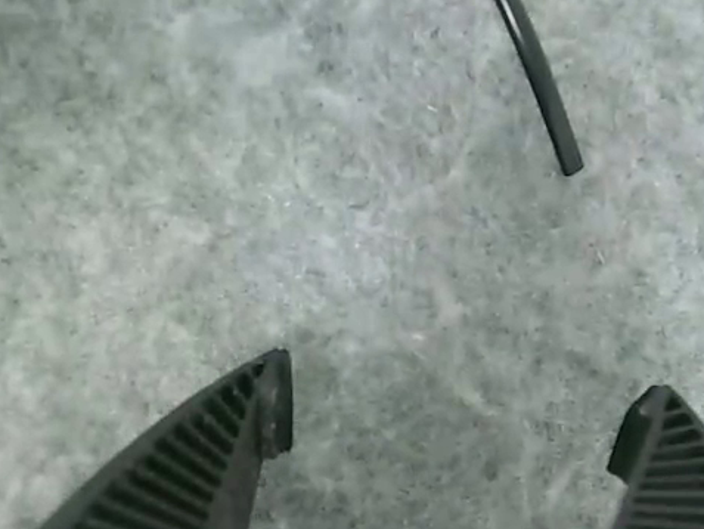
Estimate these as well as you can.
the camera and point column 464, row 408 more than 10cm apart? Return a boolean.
True

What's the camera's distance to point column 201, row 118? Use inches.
5.8in

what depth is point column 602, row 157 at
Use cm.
17.4cm

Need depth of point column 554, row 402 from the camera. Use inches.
6.3in

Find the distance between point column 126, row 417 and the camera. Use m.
0.133m

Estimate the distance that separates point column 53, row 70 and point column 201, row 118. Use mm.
31mm

